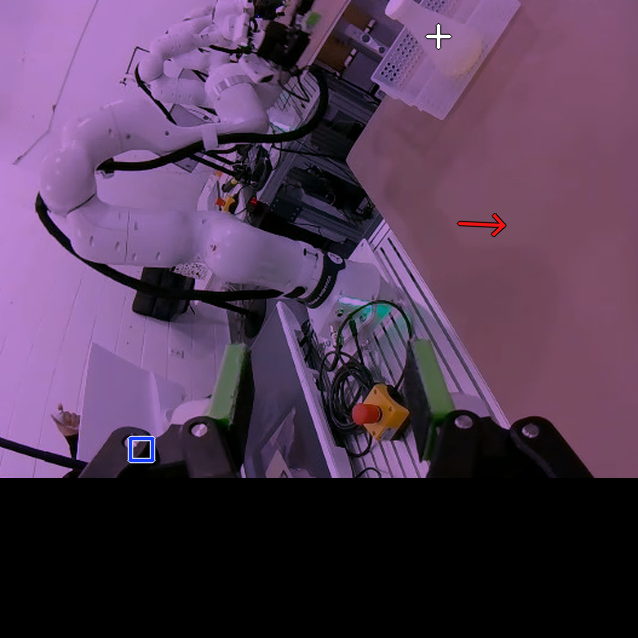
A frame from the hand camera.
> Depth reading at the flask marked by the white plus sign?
25.3in
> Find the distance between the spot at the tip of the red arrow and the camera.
21.2in
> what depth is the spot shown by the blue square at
3.6in
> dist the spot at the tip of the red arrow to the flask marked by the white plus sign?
13.0in
